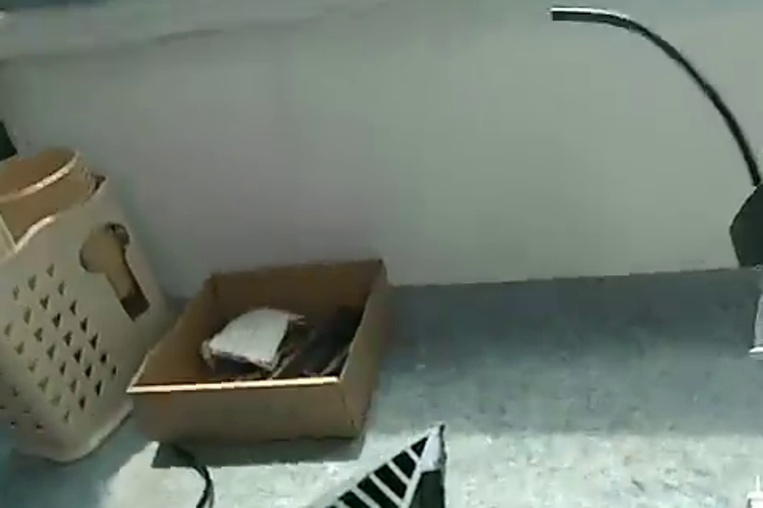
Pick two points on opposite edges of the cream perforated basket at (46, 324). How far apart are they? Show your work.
Physical span ≈ 13.8 cm
Edge pixels: (18, 252), (128, 406)
Apparent span = √((128 - 18)² + (406 - 252)²) = 189 px
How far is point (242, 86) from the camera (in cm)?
52.7
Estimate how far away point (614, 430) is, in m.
0.446
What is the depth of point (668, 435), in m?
0.436
